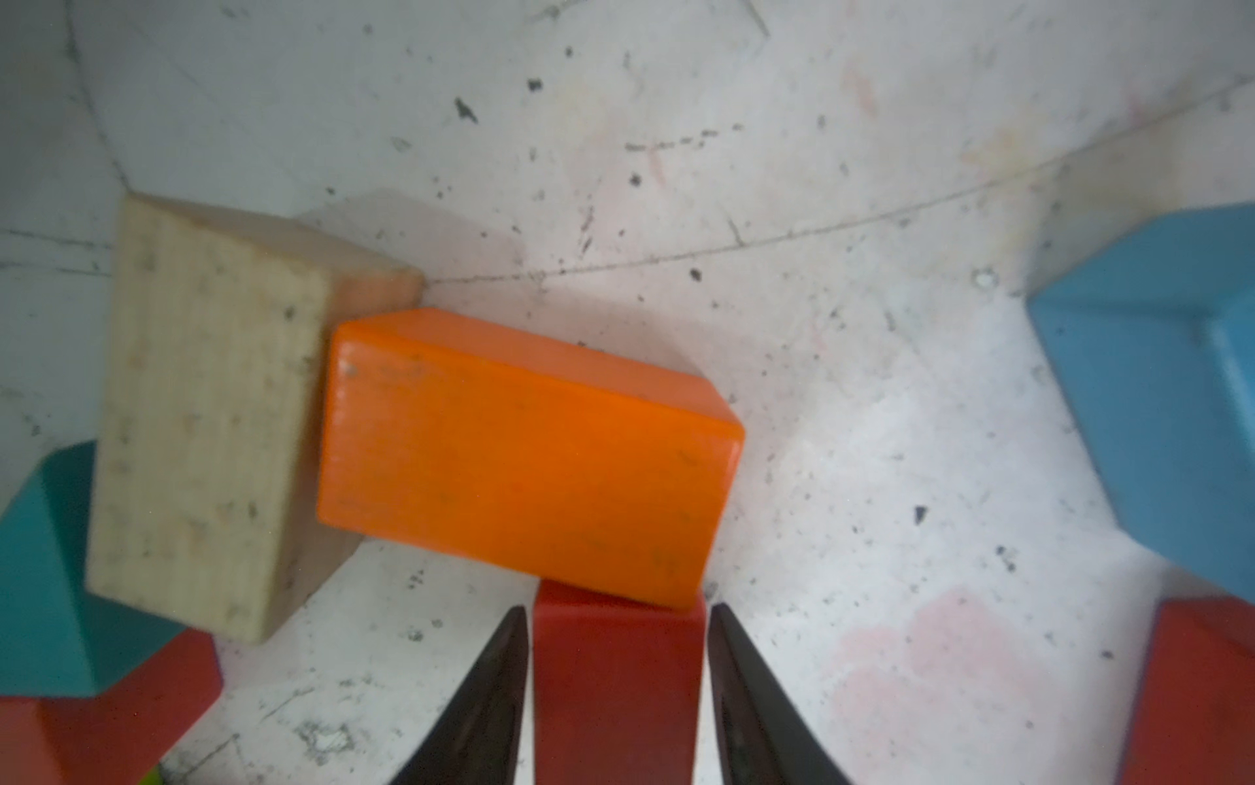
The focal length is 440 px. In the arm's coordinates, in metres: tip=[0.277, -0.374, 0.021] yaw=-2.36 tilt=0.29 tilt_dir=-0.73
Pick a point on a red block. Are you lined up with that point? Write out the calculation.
Red block: pixel (616, 678)
Spot straight below the gripper: (619, 632)
Offset right in the image ≈ 0.001 m
Offset up in the image ≈ 0.009 m (as if seen from straight overhead; perspective puts the point's pixel below the landing spot)
Image right, in the arm's axes = (cos(yaw), sin(yaw)) = (cos(-2.36), sin(-2.36)) = (-0.710, -0.704)
Image up, in the arm's axes = (-sin(yaw), cos(yaw)) = (0.704, -0.710)
Move = offset right × image right + offset up × image up = 0.001 × (-0.710, -0.704) + 0.009 × (0.704, -0.710) = (0.006, -0.007) m
Target = tip + move = (0.277, -0.374) + (0.006, -0.007) = (0.283, -0.381) m
Distance to move = √(0.006² + (-0.007)²) = 0.009 m
Lined up (within 0.02 m)? 0.009 < 0.02, so yes
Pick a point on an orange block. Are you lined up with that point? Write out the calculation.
Orange block: pixel (524, 462)
Spot straight below the gripper: (619, 632)
Offset right in the image ≈ -0.013 m
Offset up in the image ≈ 0.045 m
Image right, in the arm's axes = (cos(yaw), sin(yaw)) = (cos(-2.36), sin(-2.36)) = (-0.710, -0.704)
Image up, in the arm's axes = (-sin(yaw), cos(yaw)) = (0.704, -0.710)
Move = offset right × image right + offset up × image up = -0.013 × (-0.710, -0.704) + 0.045 × (0.704, -0.710) = (0.041, -0.023) m
Target = tip + move = (0.277, -0.374) + (0.041, -0.023) = (0.318, -0.397) m
Distance to move = √(0.041² + (-0.023)²) = 0.047 m
Lined up (within 0.02 m)? 0.047 ≥ 0.02, so no
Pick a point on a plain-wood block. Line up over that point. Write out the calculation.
Plain-wood block: pixel (204, 420)
Spot straight below the gripper: (619, 632)
Offset right in the image ≈ -0.058 m
Offset up in the image ≈ 0.051 m
Image right, in the arm's axes = (cos(yaw), sin(yaw)) = (cos(-2.36), sin(-2.36)) = (-0.710, -0.704)
Image up, in the arm's axes = (-sin(yaw), cos(yaw)) = (0.704, -0.710)
Move = offset right × image right + offset up × image up = -0.058 × (-0.710, -0.704) + 0.051 × (0.704, -0.710) = (0.077, 0.005) m
Target = tip + move = (0.277, -0.374) + (0.077, 0.005) = (0.354, -0.369) m
Distance to move = √(0.077² + 0.005²) = 0.077 m
Lined up before moving (within 0.02 m)? 0.077 ≥ 0.02, so no
